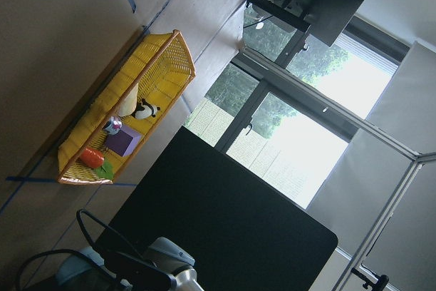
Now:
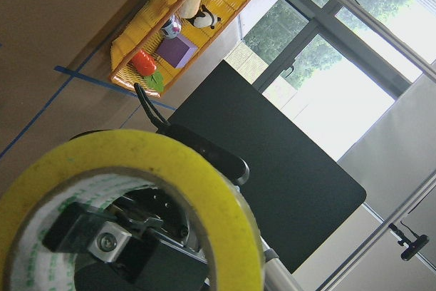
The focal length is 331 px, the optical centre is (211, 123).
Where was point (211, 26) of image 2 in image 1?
[153, 115]
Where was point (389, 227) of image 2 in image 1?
[351, 272]
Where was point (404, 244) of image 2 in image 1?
[368, 286]
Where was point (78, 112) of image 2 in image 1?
[33, 210]
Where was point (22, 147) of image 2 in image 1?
out of view
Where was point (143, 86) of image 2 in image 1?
[93, 177]
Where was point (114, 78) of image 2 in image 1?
[61, 179]
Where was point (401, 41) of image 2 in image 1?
[330, 99]
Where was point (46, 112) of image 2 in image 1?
[1, 217]
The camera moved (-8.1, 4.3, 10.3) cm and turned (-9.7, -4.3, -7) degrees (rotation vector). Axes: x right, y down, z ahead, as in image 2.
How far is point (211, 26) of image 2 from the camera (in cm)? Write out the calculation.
Same point in image 1: (153, 115)
Lens distortion: small
With the camera's turn undone = (153, 115) rotated by (9.7, 4.3, 7) degrees = (182, 53)
Shift in x = 182 - 211 = -29 px
Pixels from centre = 182 - 211 = -29 px
Depth = (focal length * move right - pixels from centre * move ahead) / shift = (331 * (-8.1) - (-29) * 10.3) / (-29) = (-2681.1 - (-298.7)) / (-29) = -2382.4 / (-29) = 82.2 cm
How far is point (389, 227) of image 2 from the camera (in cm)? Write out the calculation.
Same point in image 1: (351, 272)
Lens distortion: small
With the camera's turn undone = (351, 272) rotated by (9.7, 4.3, 7) degrees = (356, 229)
Shift in x = 356 - 389 = -33 px
Pixels from centre = 356 - 211 = 145 px
Depth = (focal length * move right - pixels from centre * move ahead) / shift = (331 * (-8.1) - 145 * 10.3) / (-33) = (-2681.1 - 1493.5) / (-33) = -4174.6 / (-33) = 126.5 cm
